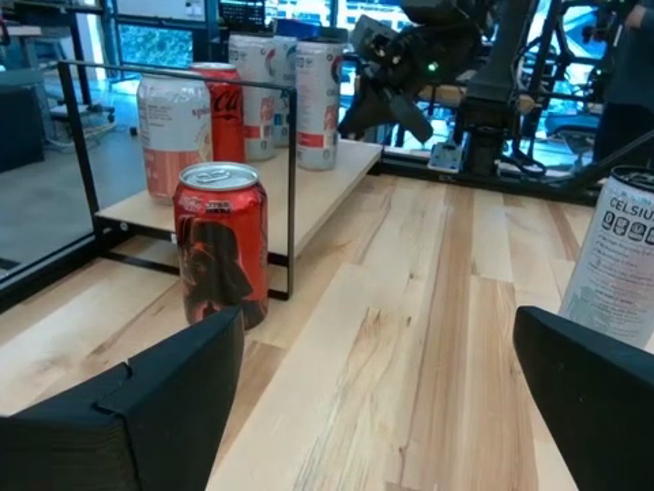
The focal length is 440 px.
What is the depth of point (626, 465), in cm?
7.1
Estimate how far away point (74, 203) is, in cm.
251.7
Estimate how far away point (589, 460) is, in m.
0.080
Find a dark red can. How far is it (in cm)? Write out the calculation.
Location: (222, 244)
Edge pixels: (177, 245), (267, 245)
Apparent size = 267 − 177 = 90 px
True size ≈ 6.1 cm
Depth = focal length × true size / apparent size = 440 × 6.1 / 90 = 29.8 cm
